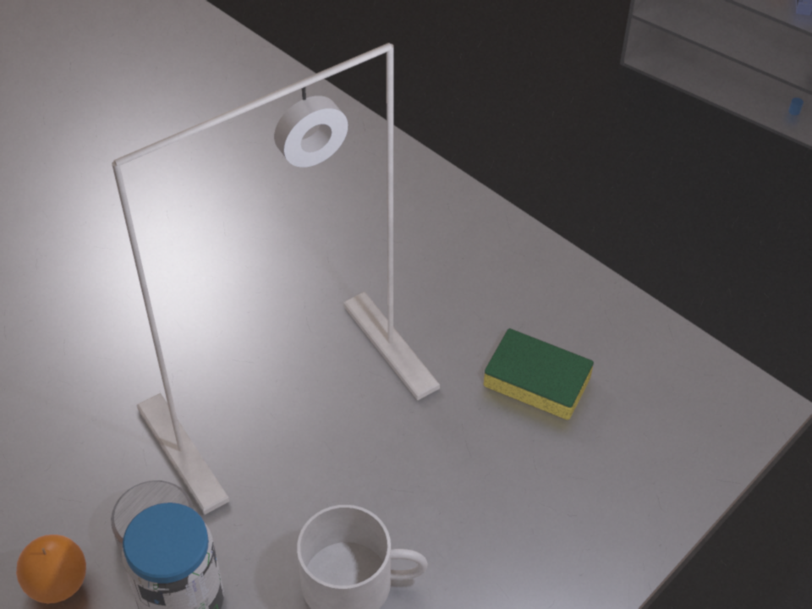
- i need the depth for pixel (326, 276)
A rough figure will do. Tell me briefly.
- Roughly 1.6 meters.
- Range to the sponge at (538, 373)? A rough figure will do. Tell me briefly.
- The camera is 1.5 meters from the sponge at (538, 373).
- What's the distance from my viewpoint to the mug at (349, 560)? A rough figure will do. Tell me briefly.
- 1.4 meters or so.
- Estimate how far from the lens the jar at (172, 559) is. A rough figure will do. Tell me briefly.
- Roughly 1.3 meters.
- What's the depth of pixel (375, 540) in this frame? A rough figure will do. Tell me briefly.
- Pixel (375, 540) sits about 1.4 meters away.
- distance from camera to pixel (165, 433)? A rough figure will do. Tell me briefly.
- 1.5 meters or so.
